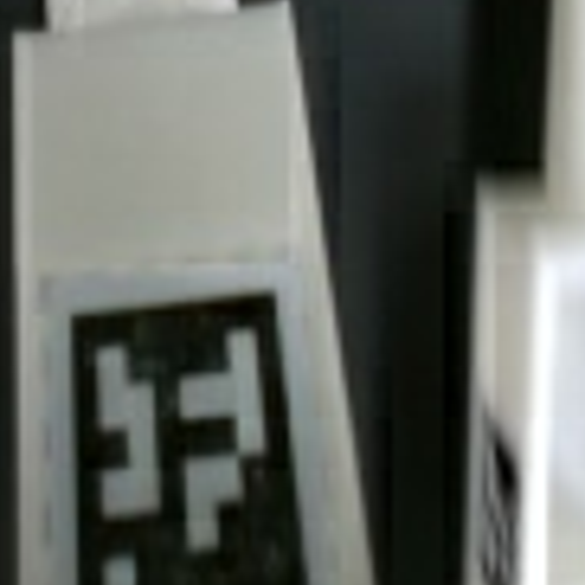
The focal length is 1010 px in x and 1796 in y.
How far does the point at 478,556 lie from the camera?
21.6 cm

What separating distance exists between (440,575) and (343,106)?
6.1cm

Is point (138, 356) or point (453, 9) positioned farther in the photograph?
point (453, 9)

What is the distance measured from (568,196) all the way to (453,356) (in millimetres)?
31

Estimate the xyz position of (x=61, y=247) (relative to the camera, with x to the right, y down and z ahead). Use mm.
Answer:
(-19, -2, 83)

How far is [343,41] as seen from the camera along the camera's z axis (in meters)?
0.206

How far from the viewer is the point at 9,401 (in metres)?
0.206

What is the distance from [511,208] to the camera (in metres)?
0.205

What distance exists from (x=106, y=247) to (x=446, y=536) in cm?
15.1

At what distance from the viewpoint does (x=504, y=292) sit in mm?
201

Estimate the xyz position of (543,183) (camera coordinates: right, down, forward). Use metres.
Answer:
(0.050, -0.013, 0.215)

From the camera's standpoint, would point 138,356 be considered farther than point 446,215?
No

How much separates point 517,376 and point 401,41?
4.3cm

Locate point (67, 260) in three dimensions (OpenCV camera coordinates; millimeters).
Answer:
(-18, -1, 82)

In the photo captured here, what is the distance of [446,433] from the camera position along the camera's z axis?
8.65 inches

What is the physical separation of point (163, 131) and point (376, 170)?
0.413 ft

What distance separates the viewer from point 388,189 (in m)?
0.211

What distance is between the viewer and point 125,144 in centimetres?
8.6

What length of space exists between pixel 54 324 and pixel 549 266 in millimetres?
124

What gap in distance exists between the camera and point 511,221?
0.663 ft
